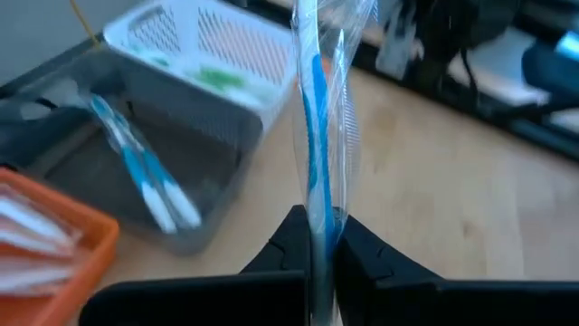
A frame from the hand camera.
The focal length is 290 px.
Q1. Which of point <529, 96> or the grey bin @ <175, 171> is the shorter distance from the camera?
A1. grey bin @ <175, 171>

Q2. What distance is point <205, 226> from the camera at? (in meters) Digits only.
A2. 0.287

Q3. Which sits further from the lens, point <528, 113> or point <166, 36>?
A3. point <528, 113>

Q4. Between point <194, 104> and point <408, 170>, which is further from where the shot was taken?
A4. point <408, 170>

